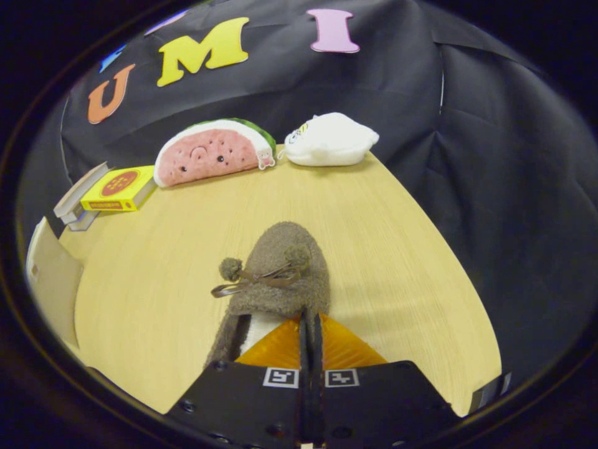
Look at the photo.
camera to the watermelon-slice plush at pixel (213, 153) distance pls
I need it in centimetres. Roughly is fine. 38 centimetres.
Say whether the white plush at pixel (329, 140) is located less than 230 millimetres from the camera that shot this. No.
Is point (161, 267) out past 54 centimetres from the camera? No.
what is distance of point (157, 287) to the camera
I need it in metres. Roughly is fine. 0.20 metres.
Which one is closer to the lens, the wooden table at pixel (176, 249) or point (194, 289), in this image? Point (194, 289).
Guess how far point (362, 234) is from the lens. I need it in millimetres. 272 millimetres.
